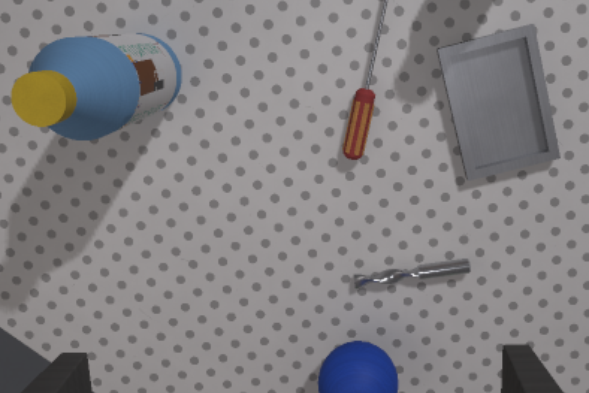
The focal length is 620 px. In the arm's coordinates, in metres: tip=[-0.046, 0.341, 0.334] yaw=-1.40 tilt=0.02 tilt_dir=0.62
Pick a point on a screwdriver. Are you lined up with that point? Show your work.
Screwdriver: pixel (364, 105)
Spot straight below the gripper: (341, 124)
Gap right in the image ≈ 0.018 m
Gap up in the image ≈ 0.018 m
Image right, in the arm's axes = (cos(yaw), sin(yaw)) = (cos(-1.40), sin(-1.40)) = (0.170, -0.985)
Image up, in the arm's axes = (-sin(yaw), cos(yaw)) = (0.985, 0.170)
Move = gap right * image right + gap up * image up = 0.018 * (0.170, -0.985) + 0.018 * (0.985, 0.170) = (0.021, -0.015) m
Goal = tip + move = (-0.046, 0.341) + (0.021, -0.015) = (-0.025, 0.326) m
Distance to move = sqrt(0.021^2 + (-0.015)^2) = 0.026 m
Lined up (within 0.02 m)? 0.026 >= 0.02, so no
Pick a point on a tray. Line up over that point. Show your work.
Tray: pixel (500, 102)
Spot straight below the gripper: (341, 124)
Gap right in the image ≈ 0.128 m
Gap up in the image ≈ 0.017 m
Image right, in the arm's axes = (cos(yaw), sin(yaw)) = (cos(-1.40), sin(-1.40)) = (0.170, -0.985)
Image up, in the arm's axes = (-sin(yaw), cos(yaw)) = (0.985, 0.170)
Move = gap right * image right + gap up * image up = 0.128 * (0.170, -0.985) + 0.017 * (0.985, 0.170) = (0.039, -0.123) m
Goal = tip + move = (-0.046, 0.341) + (0.039, -0.123) = (-0.007, 0.218) m
Distance to move = sqrt(0.039^2 + (-0.123)^2) = 0.129 m
Lined up before moving (within 0.02 m)? 0.129 >= 0.02, so no
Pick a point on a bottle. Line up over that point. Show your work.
Bottle: pixel (97, 84)
Spot straight below the gripper: (341, 124)
Gap right in the image ≈ -0.139 m
Gap up in the image ≈ 0.048 m
Image right, in the arm's axes = (cos(yaw), sin(yaw)) = (cos(-1.40), sin(-1.40)) = (0.170, -0.985)
Image up, in the arm's axes = (-sin(yaw), cos(yaw)) = (0.985, 0.170)
Move = gap right * image right + gap up * image up = -0.139 * (0.170, -0.985) + 0.048 * (0.985, 0.170) = (0.024, 0.145) m
Goal = tip + move = (-0.046, 0.341) + (0.024, 0.145) = (-0.022, 0.486) m
Distance to move = sqrt(0.024^2 + 0.145^2) = 0.147 m
Lined up before moving (within 0.02 m)? 0.147 >= 0.02, so no
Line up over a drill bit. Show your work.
Drill bit: pixel (416, 272)
Spot straight below the gripper: (341, 124)
Gap right in the image ≈ 0.061 m
Gap up in the image ≈ -0.125 m
Image right, in the arm's axes = (cos(yaw), sin(yaw)) = (cos(-1.40), sin(-1.40)) = (0.170, -0.985)
Image up, in the arm's axes = (-sin(yaw), cos(yaw)) = (0.985, 0.170)
Move = gap right * image right + gap up * image up = 0.061 * (0.170, -0.985) + (-0.125) * (0.985, 0.170) = (-0.113, -0.081) m
Goal = tip + move = (-0.046, 0.341) + (-0.113, -0.081) = (-0.159, 0.260) m
Distance to move = sqrt((-0.113)^2 + (-0.081)^2) = 0.139 m
Lined up before moving (within 0.02 m)? 0.139 >= 0.02, so no
